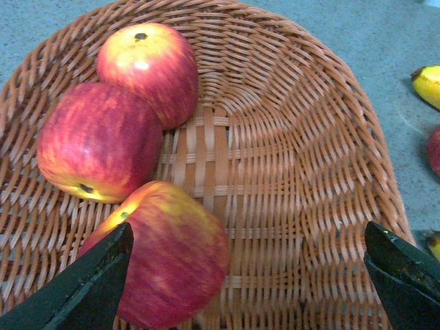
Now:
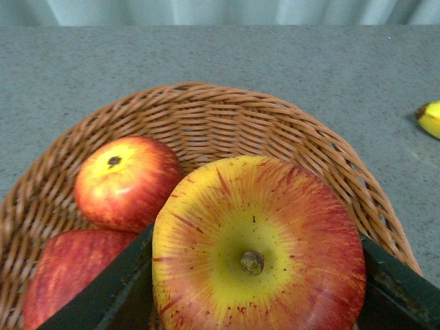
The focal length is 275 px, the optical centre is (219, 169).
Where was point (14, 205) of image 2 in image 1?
[37, 61]
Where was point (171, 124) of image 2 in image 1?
[190, 32]
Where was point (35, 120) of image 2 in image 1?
[50, 16]
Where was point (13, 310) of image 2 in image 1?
[28, 150]
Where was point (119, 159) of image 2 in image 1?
[146, 35]
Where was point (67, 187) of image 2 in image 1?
[86, 62]
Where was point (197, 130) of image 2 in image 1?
[213, 44]
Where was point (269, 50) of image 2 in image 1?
out of view
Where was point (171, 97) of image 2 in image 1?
[195, 3]
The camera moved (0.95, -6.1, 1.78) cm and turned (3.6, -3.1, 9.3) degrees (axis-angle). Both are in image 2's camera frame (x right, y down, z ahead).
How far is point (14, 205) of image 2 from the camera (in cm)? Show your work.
Same point in image 1: (37, 61)
Lens distortion: small
Corrected for the turn = (37, 61) rotated by (-3.6, 3.1, -9.3) degrees = (48, 111)
Parallax in y = 111 - 205 = -94 px
Pixels from centre = 111 - 169 = -58 px
Depth = (focal length * move down - pixels from centre * move ahead) / parallax = (275 * (-6.1) - (-58) * 1.78) / (-94) = (-1677.5 - (-103.24)) / (-94) = -1574.26 / (-94) = 16.7 cm
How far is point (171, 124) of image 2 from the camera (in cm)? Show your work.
Same point in image 1: (190, 32)
Lens distortion: small
Corrected for the turn = (190, 32) rotated by (-3.6, 3.1, -9.3) degrees = (186, 59)
Parallax in y = 59 - 124 = -65 px
Pixels from centre = 59 - 169 = -110 px
Depth = (focal length * move down - pixels from centre * move ahead) / parallax = (275 * (-6.1) - (-110) * 1.78) / (-65) = (-1677.5 - (-195.8)) / (-65) = -1481.7 / (-65) = 22.8 cm
